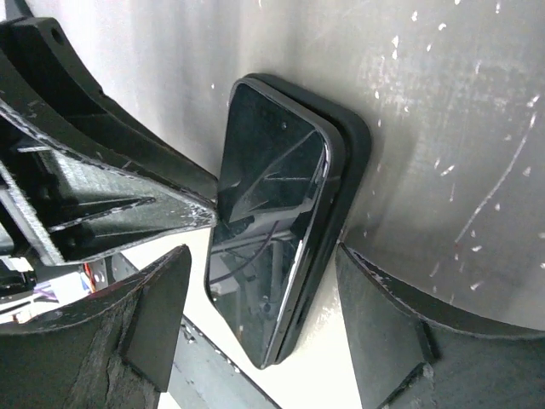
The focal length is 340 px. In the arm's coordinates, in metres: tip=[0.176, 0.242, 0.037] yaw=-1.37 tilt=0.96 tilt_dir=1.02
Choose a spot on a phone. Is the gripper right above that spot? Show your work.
Phone: at (284, 153)
Going straight down, the gripper lands at: (271, 249)
Offset right in the picture ~ 0.008 m
Offset up in the picture ~ 0.045 m
Picture right, in the arm's axes = (cos(yaw), sin(yaw)) = (cos(-1.37), sin(-1.37)) = (0.199, -0.980)
Picture up, in the arm's axes = (-sin(yaw), cos(yaw)) = (0.980, 0.199)
Move = offset right * picture right + offset up * picture up = 0.008 * (0.199, -0.980) + 0.045 * (0.980, 0.199) = (0.046, 0.001) m
New position = tip + move = (0.176, 0.242) + (0.046, 0.001) = (0.222, 0.243) m
Length of the move = sqrt(0.046**2 + 0.001**2) = 0.046 m
Lined up (within 0.02 m)? 0.046 >= 0.02, so no
